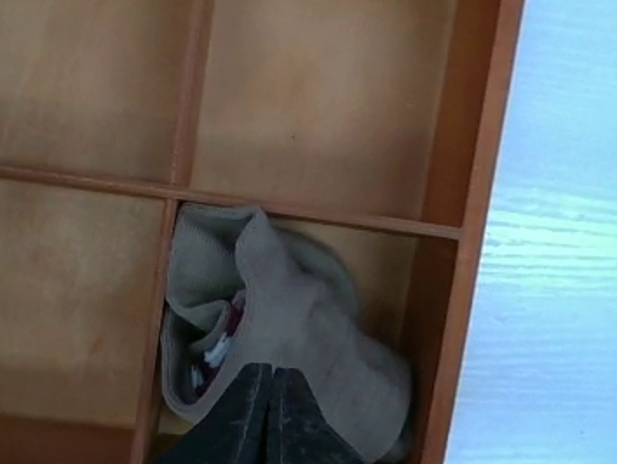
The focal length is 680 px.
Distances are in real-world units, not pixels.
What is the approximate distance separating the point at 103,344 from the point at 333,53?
126mm

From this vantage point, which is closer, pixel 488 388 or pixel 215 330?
pixel 215 330

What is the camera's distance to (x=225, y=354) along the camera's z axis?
188 millimetres

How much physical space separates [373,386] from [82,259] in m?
0.106

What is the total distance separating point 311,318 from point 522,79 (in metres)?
0.120

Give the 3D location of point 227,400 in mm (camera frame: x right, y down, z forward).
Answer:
(-14, 29, 115)

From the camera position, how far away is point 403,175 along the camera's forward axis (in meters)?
0.240

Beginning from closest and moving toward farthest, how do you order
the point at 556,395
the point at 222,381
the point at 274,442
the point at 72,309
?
the point at 274,442 < the point at 222,381 < the point at 72,309 < the point at 556,395

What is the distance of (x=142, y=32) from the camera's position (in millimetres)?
229

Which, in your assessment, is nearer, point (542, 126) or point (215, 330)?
point (215, 330)

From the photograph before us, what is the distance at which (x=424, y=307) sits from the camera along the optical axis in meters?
0.219

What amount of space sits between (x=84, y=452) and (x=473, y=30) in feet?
0.583

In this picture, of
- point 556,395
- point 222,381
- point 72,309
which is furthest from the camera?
point 556,395

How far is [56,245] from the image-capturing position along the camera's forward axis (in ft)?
0.747

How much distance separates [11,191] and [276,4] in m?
0.107

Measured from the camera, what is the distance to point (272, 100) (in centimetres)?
23.5

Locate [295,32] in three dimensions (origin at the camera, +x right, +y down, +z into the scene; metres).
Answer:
(-0.005, -0.066, 0.235)

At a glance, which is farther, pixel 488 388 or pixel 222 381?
pixel 488 388

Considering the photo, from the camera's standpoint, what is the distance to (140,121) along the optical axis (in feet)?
0.753

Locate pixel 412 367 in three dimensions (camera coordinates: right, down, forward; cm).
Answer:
(3.4, 4.4, 22.0)

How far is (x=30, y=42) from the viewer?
0.226 m

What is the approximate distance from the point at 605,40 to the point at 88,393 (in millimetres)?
220

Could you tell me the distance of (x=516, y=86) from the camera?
247 millimetres
